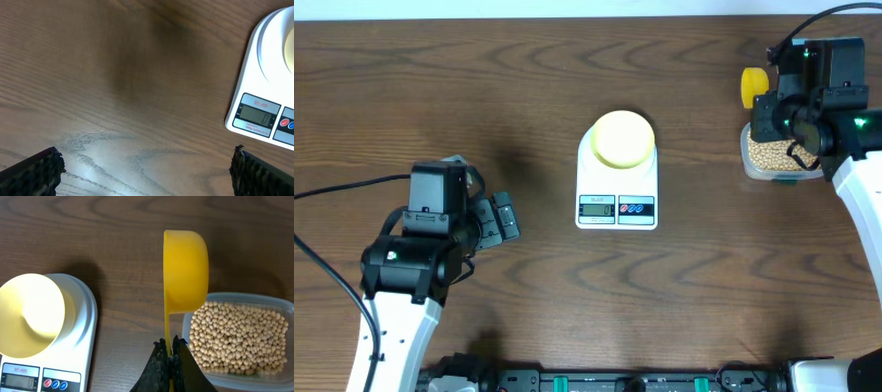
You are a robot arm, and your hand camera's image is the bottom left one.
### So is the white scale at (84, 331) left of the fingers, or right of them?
left

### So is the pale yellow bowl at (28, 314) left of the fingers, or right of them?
left

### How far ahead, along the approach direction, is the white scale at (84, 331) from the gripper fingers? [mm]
163 millimetres

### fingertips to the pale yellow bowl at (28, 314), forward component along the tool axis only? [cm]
17.2 centimetres

